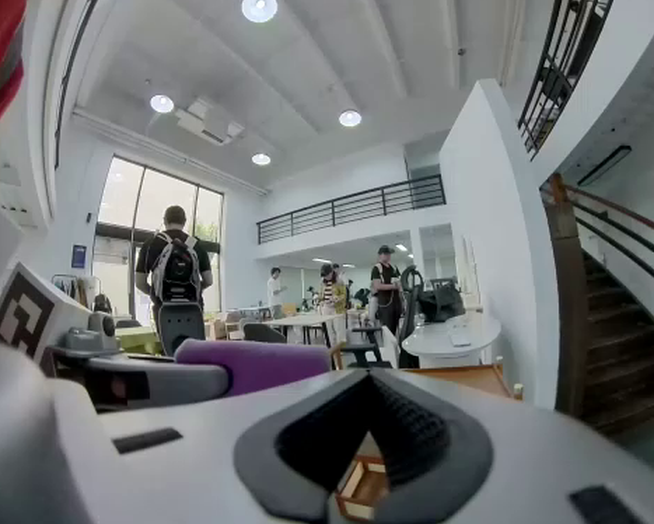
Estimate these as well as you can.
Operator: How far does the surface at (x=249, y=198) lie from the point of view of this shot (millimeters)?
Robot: Seen from the camera, the surface at (x=249, y=198) lies at a depth of 5726 millimeters.
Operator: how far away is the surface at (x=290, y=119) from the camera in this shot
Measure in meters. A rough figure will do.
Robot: The estimated depth of the surface at (x=290, y=119) from the camera is 4.15 meters.
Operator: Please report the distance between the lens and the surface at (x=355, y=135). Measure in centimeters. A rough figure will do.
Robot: The surface at (x=355, y=135) appears at a camera distance of 450 centimeters.
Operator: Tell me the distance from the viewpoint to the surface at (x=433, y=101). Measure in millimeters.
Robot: The surface at (x=433, y=101) appears at a camera distance of 3444 millimeters.
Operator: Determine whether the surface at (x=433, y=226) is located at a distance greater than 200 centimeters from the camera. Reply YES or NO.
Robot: YES
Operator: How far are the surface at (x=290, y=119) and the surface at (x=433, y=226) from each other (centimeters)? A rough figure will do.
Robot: A string stretched from the surface at (x=290, y=119) to the surface at (x=433, y=226) would measure 372 centimeters.
